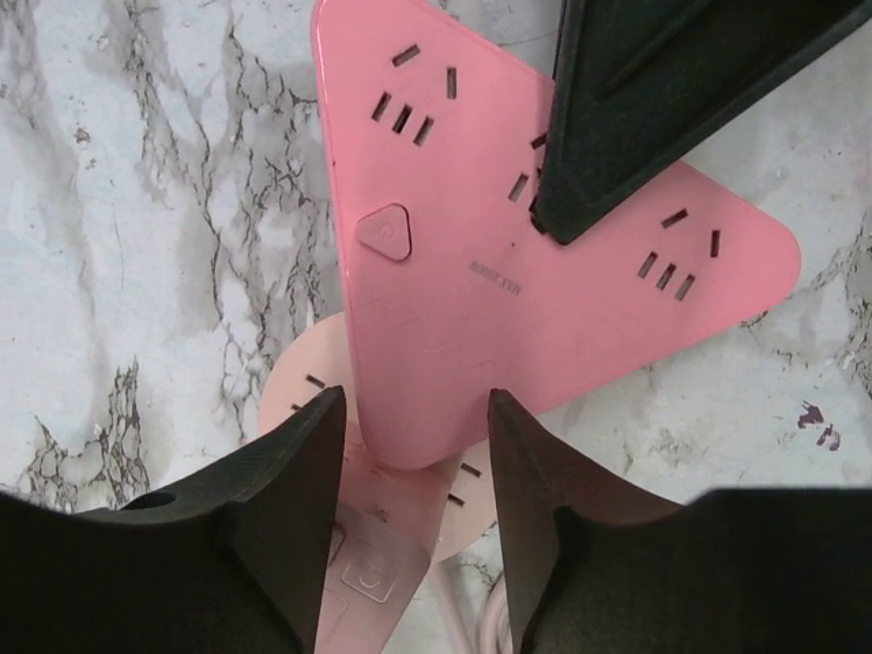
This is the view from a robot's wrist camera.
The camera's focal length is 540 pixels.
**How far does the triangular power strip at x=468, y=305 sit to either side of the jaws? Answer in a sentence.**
Compared with the fingertips, the triangular power strip at x=468, y=305 sits off to the side by 0.015m right.

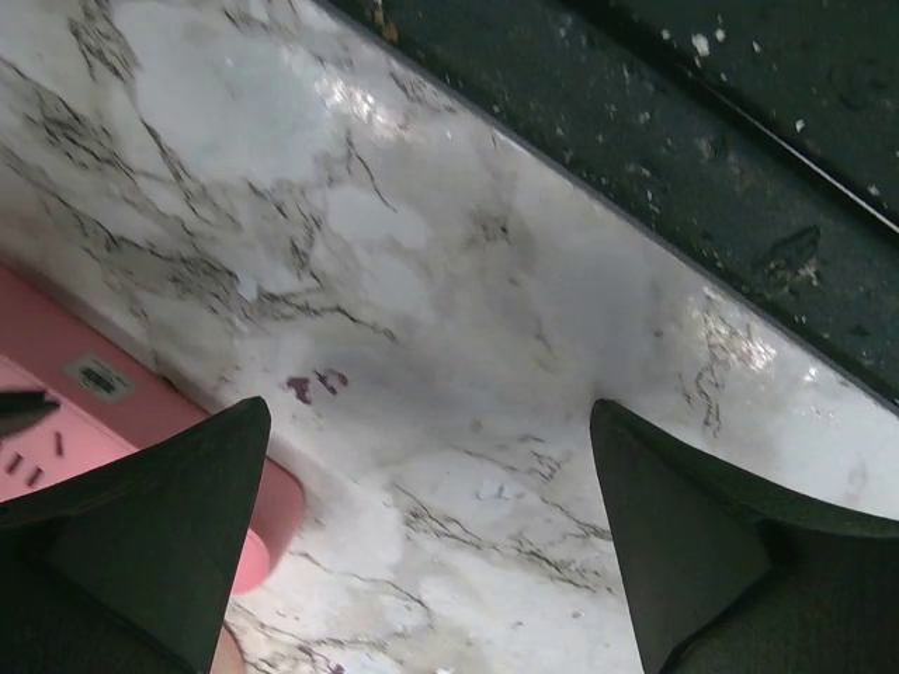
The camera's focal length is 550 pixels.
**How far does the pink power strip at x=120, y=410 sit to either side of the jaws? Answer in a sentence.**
Compared with the fingertips, the pink power strip at x=120, y=410 sits off to the side by 0.087m left.

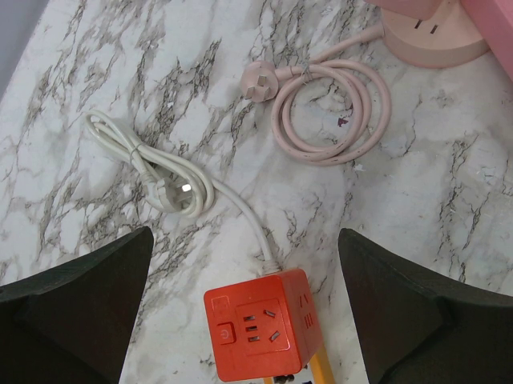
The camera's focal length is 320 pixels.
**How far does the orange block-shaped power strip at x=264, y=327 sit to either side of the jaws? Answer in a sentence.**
Compared with the fingertips, the orange block-shaped power strip at x=264, y=327 sits off to the side by 0.010m right.

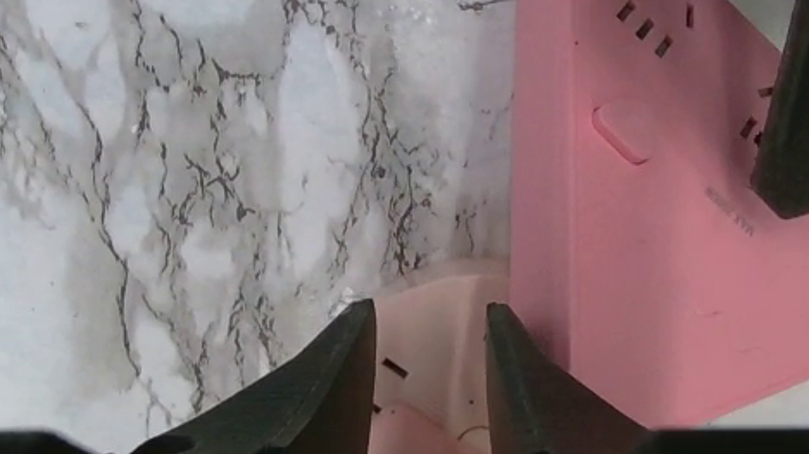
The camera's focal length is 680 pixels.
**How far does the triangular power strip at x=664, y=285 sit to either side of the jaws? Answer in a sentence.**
Compared with the fingertips, the triangular power strip at x=664, y=285 sits off to the side by 0.051m right.

